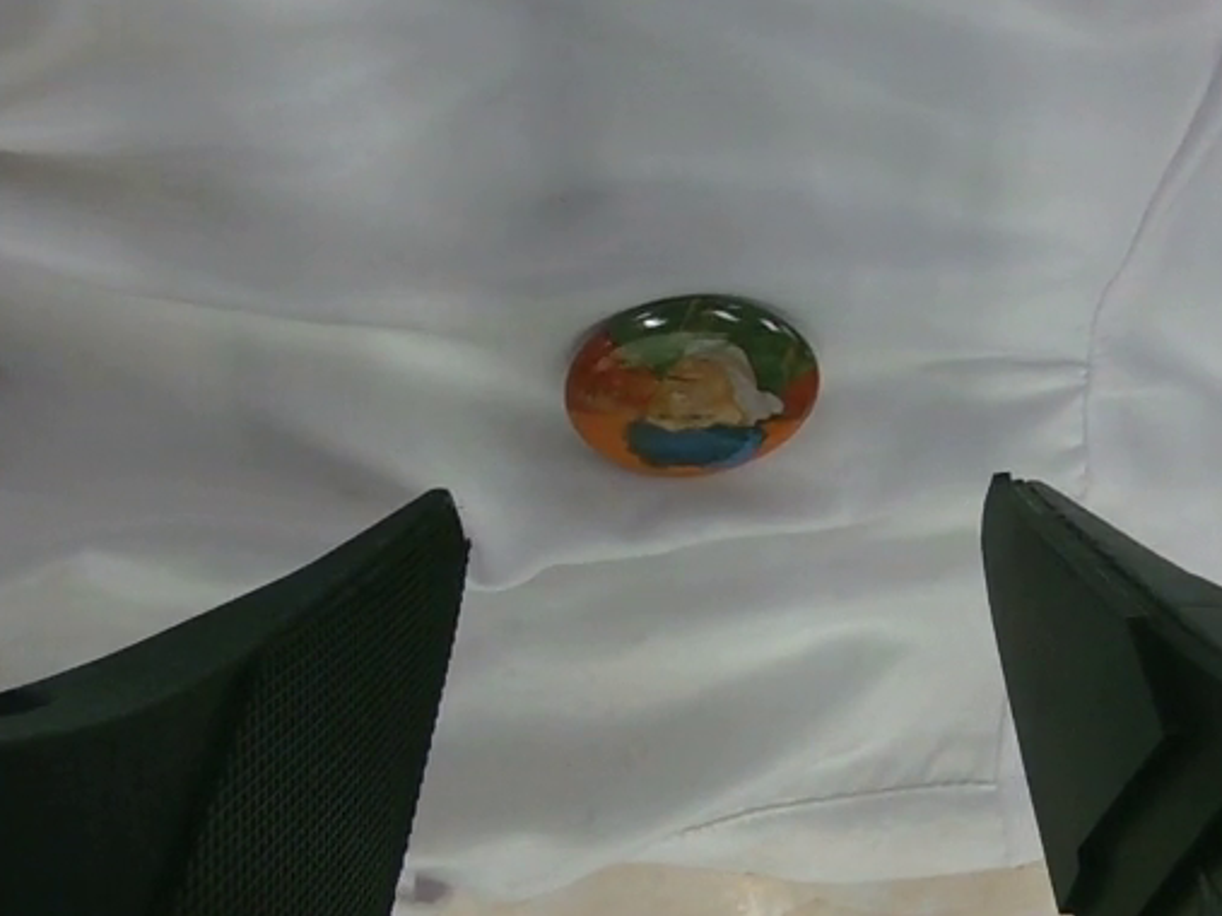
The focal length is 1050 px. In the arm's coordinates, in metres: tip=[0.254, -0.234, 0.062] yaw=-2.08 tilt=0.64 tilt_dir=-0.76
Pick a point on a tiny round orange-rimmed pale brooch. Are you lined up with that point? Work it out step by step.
Tiny round orange-rimmed pale brooch: at (692, 372)
Spot straight below the gripper: (696, 426)
Error right in the picture ~ 0.000 m
Error up in the picture ~ 0.010 m
Picture right, in the arm's axes = (cos(yaw), sin(yaw)) = (cos(-2.08), sin(-2.08)) = (-0.487, -0.873)
Picture up, in the arm's axes = (-sin(yaw), cos(yaw)) = (0.873, -0.487)
Move = error right * picture right + error up * picture up = 0.000 * (-0.487, -0.873) + 0.010 * (0.873, -0.487) = (0.009, -0.005) m
New position = tip + move = (0.254, -0.234) + (0.009, -0.005) = (0.263, -0.239) m
Length of the move = sqrt(0.009**2 + (-0.005)**2) = 0.010 m
Lined up (within 0.02 m)? 0.010 < 0.02, so yes
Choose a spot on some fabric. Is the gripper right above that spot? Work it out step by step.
Fabric: at (1182, 107)
Spot straight below the gripper: (696, 426)
Error right in the picture ~ 0.094 m
Error up in the picture ~ 0.056 m
Picture right, in the arm's axes = (cos(yaw), sin(yaw)) = (cos(-2.08), sin(-2.08)) = (-0.487, -0.873)
Picture up, in the arm's axes = (-sin(yaw), cos(yaw)) = (0.873, -0.487)
Move = error right * picture right + error up * picture up = 0.094 * (-0.487, -0.873) + 0.056 * (0.873, -0.487) = (0.003, -0.109) m
New position = tip + move = (0.254, -0.234) + (0.003, -0.109) = (0.257, -0.343) m
Length of the move = sqrt(0.003**2 + (-0.109)**2) = 0.109 m
Lined up (within 0.02 m)? 0.109 >= 0.02, so no
